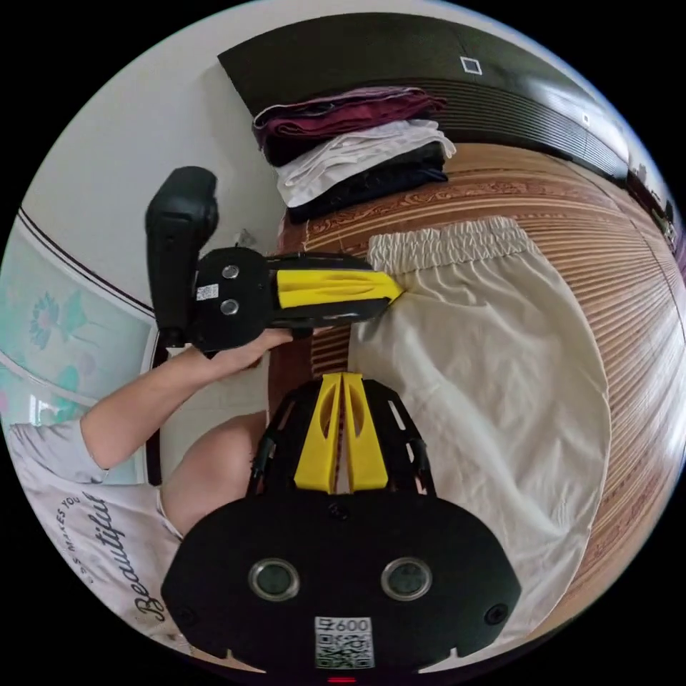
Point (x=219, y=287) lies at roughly 11 centimetres from the camera.
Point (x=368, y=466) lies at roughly 6 centimetres from the camera.
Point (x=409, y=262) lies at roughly 18 centimetres from the camera.
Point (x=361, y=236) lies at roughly 24 centimetres from the camera.
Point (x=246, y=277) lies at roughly 12 centimetres from the camera.
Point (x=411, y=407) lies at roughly 15 centimetres from the camera.
